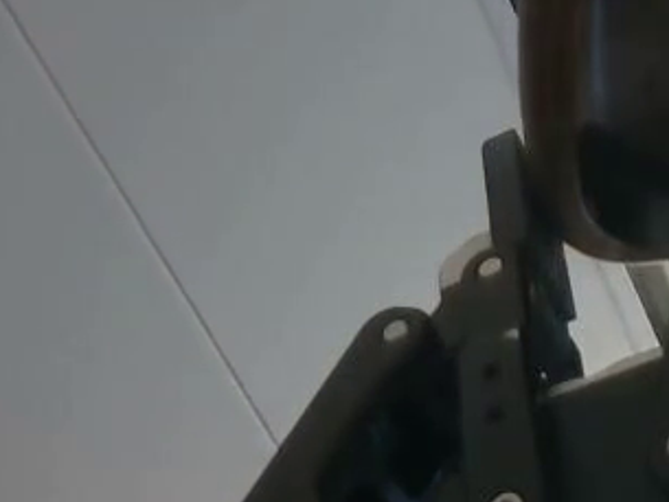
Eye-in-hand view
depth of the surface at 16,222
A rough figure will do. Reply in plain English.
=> Approximately 1.2m.
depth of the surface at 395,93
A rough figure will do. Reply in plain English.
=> Approximately 1.3m.
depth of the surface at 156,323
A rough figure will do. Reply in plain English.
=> Approximately 1.2m.
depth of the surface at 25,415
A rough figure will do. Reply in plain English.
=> Approximately 1.2m.
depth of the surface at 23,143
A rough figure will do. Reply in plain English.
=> Approximately 1.2m.
